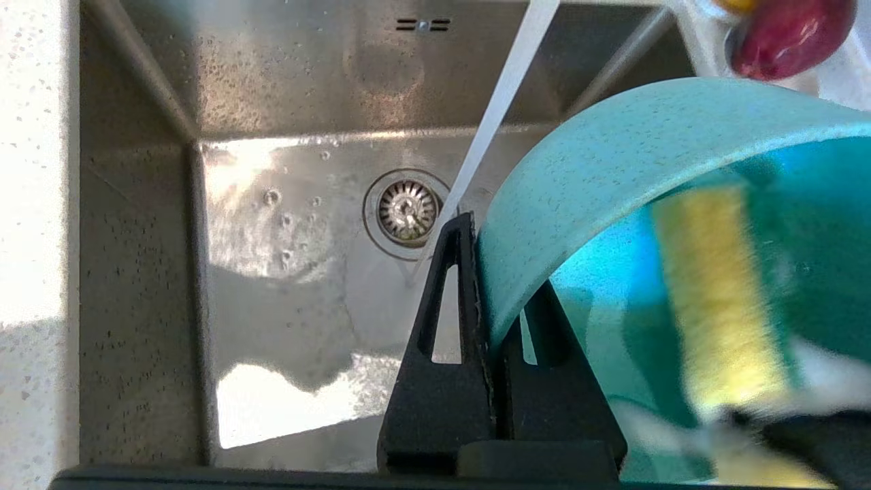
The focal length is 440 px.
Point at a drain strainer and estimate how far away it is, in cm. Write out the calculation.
Location: (406, 194)
Edges: (382, 250), (417, 170)
Size in pixels = √((417 - 382)² + (250 - 170)²) = 87 px
True size ≈ 10.0 cm
Depth = focal length · true size / size in pixels = 440 · 10.0 / 87 = 50.6 cm
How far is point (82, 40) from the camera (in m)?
0.290
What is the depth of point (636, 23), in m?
0.396
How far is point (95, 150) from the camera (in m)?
0.292
